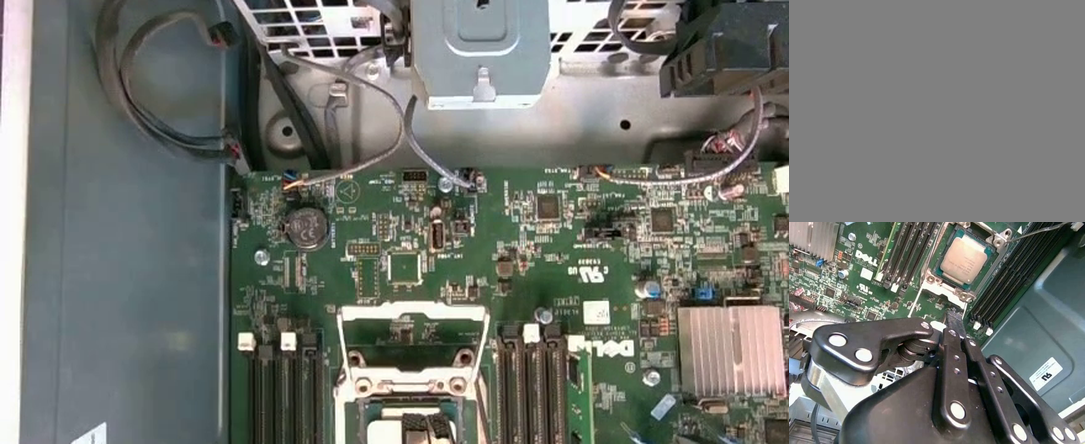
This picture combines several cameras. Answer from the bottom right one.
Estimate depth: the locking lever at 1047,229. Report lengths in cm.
Approx. 15.0 cm.

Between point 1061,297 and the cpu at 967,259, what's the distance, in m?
Approx. 0.105 m.

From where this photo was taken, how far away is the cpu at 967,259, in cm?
Approx. 20.3 cm.

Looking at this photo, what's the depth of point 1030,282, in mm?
Approx. 225 mm.

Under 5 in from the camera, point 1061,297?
No.

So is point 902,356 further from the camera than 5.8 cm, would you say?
Yes.

